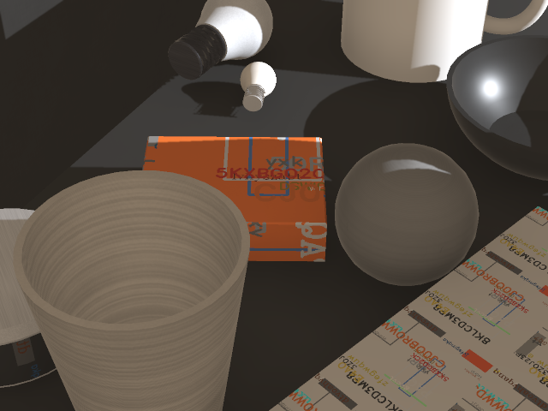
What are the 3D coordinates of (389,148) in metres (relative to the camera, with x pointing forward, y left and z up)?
(0.435, -0.053, 0.026)

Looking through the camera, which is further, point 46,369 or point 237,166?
point 237,166

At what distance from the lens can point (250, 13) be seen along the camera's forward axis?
58.0cm

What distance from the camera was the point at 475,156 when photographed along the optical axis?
53.6 centimetres

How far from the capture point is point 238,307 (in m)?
0.347

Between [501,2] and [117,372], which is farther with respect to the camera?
[501,2]

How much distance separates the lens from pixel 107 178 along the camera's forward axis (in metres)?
0.367

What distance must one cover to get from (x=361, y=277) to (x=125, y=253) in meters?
0.128

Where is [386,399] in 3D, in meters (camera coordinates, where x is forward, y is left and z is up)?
(0.369, -0.044, -0.075)

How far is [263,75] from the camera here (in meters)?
0.563

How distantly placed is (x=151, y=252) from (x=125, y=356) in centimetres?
7.6

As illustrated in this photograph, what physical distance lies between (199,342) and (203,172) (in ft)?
0.543

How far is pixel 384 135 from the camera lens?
0.550m

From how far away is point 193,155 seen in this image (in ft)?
1.614

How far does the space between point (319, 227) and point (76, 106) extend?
27.36 inches

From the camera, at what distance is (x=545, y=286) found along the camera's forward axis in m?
0.417

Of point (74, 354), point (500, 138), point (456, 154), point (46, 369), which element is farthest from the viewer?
point (456, 154)
